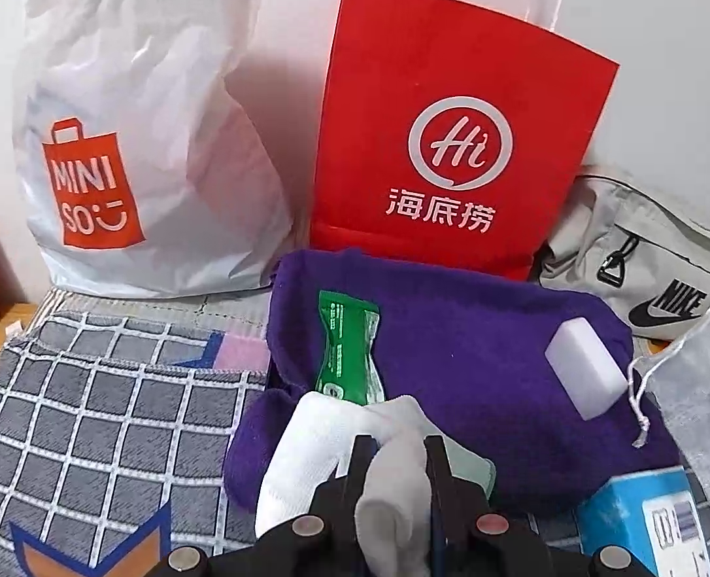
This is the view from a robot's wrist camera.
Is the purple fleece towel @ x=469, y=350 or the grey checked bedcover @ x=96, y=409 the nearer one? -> The grey checked bedcover
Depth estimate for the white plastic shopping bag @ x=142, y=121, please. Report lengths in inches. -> Approx. 8.2 in
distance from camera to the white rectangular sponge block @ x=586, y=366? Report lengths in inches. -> Approx. 11.8 in
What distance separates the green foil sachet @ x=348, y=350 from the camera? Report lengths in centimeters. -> Approx. 31.3 cm
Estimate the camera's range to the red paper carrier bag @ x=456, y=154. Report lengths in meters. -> Approx. 0.312 m
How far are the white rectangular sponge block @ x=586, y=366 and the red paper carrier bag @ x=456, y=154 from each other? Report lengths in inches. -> Approx. 8.4 in
